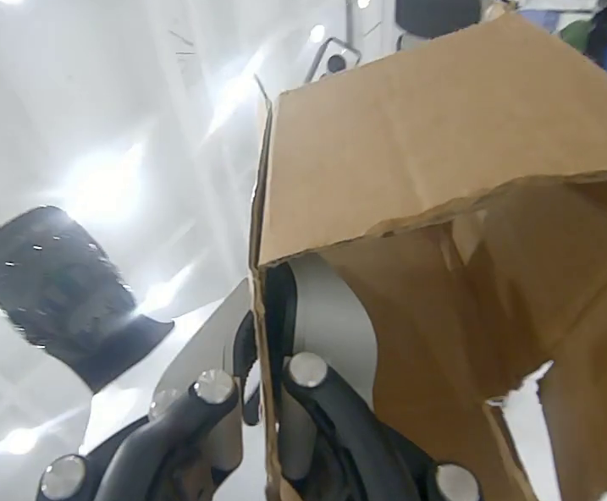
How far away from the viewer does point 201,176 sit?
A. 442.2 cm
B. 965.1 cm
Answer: A
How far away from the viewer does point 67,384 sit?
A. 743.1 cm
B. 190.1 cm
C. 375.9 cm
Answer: C
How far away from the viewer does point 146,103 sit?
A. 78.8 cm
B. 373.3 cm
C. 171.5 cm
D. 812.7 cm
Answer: B
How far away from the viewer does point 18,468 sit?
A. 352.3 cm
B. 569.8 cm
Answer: A
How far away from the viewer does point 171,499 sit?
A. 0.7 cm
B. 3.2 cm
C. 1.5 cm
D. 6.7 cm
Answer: D
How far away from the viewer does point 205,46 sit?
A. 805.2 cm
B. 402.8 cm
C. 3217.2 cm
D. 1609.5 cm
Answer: B
